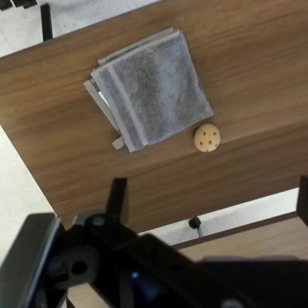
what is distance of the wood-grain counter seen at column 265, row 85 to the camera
Somewhere near 562 millimeters.

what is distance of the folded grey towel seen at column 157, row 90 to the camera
Somewhere near 548 millimeters.

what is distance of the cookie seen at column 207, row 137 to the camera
Somewhere near 577 millimeters.

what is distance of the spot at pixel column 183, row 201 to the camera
Somewhere near 679 millimeters.

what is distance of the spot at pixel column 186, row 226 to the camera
Somewhere near 1631 millimeters.

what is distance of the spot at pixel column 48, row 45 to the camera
Somewhere near 519 millimeters.

